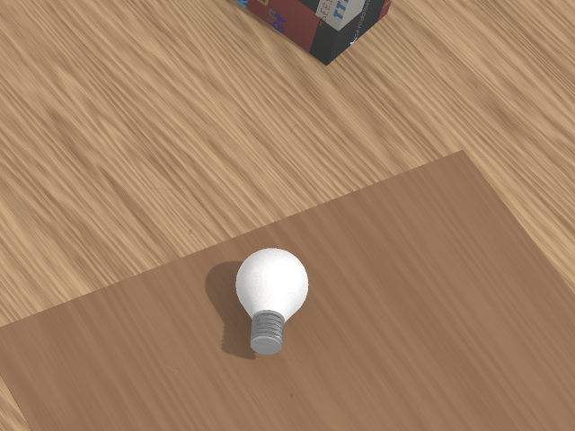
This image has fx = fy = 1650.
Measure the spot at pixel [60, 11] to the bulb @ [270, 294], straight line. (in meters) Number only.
0.202
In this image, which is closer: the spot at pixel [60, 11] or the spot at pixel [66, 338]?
spot at pixel [66, 338]
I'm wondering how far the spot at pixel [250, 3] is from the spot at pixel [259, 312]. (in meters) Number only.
0.197
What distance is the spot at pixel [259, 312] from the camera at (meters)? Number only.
0.701
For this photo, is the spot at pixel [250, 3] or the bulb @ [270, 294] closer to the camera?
bulb @ [270, 294]
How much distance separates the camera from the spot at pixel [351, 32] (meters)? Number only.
0.822
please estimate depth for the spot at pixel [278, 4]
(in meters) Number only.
0.818
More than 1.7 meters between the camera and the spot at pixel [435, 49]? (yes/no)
No
